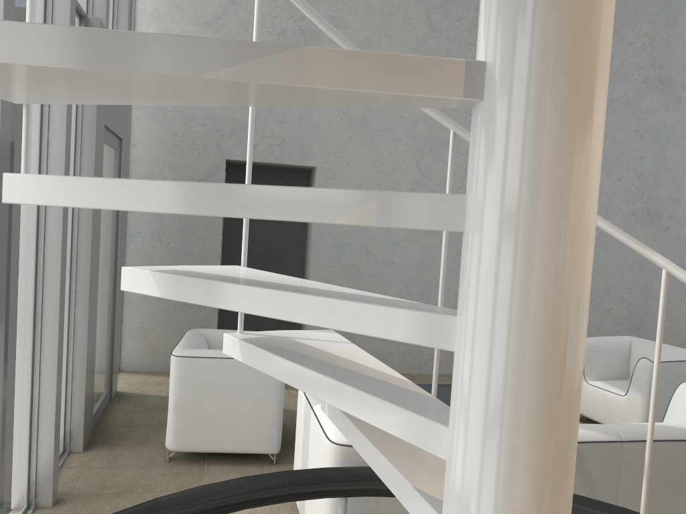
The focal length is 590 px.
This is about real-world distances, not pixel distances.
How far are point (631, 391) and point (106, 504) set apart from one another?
368cm

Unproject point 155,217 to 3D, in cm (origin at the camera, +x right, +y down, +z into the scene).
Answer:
(-179, -38, 567)

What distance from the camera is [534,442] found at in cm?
86

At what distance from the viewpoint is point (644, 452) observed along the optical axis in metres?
2.60

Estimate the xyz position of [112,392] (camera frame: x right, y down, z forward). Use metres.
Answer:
(-1.87, 1.10, 4.82)

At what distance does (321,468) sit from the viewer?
2037 millimetres

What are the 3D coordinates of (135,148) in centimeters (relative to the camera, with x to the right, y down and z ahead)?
(-195, -102, 559)

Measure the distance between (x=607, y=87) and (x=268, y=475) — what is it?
1.59 metres

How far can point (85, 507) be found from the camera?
306cm

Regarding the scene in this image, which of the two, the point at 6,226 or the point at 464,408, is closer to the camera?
the point at 464,408

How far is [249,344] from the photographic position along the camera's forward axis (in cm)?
161

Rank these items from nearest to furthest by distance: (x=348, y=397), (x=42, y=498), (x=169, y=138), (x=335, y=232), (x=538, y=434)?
(x=538, y=434) < (x=348, y=397) < (x=42, y=498) < (x=169, y=138) < (x=335, y=232)

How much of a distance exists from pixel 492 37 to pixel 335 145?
17.0 ft

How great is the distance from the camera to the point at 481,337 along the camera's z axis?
890 mm

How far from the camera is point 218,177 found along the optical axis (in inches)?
227

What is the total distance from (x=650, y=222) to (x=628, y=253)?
453mm

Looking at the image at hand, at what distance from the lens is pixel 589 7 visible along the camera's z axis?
2.74ft

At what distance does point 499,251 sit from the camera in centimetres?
87

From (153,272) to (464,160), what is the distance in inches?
208

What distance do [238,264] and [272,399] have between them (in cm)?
274

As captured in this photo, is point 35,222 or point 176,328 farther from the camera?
point 176,328

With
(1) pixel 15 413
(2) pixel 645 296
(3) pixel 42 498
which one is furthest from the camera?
(2) pixel 645 296

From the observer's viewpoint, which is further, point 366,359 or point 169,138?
point 169,138
